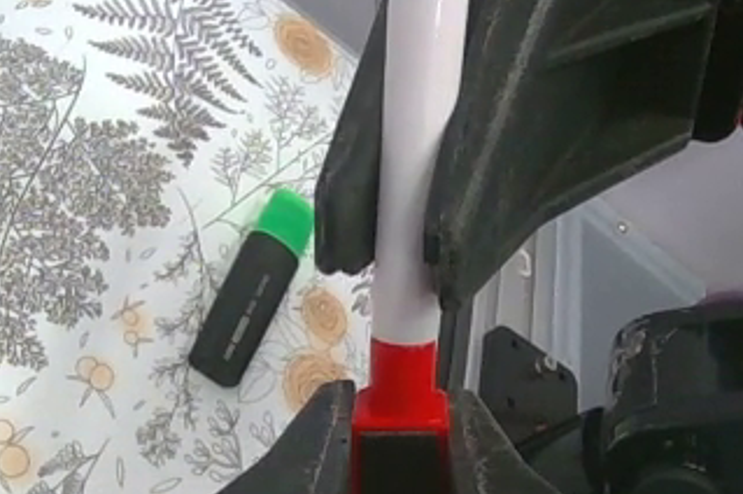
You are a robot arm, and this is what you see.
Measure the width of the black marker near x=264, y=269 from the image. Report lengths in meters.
0.026 meters
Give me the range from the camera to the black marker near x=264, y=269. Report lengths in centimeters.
40.3 centimeters
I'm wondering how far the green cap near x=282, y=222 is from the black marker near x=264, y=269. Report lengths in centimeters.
3.0 centimeters
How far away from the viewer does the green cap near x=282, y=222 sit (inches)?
16.6 inches
